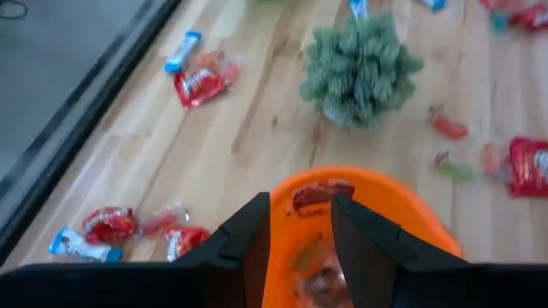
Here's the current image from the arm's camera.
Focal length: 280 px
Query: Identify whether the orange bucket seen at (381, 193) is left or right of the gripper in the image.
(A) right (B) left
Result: (A) right
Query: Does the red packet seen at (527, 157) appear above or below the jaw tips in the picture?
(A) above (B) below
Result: (A) above
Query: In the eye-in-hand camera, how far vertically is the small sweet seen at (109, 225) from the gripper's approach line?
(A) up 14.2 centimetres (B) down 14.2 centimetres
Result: (B) down 14.2 centimetres
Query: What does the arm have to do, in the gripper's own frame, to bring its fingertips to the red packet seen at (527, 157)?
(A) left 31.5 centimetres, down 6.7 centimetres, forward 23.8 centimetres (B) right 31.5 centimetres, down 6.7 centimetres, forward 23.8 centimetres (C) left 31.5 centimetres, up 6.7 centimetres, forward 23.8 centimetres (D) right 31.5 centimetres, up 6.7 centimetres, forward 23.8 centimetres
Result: (B) right 31.5 centimetres, down 6.7 centimetres, forward 23.8 centimetres
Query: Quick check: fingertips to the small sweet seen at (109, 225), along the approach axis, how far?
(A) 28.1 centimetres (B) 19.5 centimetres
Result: (B) 19.5 centimetres
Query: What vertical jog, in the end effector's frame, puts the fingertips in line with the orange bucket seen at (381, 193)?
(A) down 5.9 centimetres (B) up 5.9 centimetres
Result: (A) down 5.9 centimetres
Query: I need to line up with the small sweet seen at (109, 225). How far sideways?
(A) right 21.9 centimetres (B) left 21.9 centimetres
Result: (B) left 21.9 centimetres
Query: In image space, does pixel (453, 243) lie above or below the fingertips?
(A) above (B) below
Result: (B) below
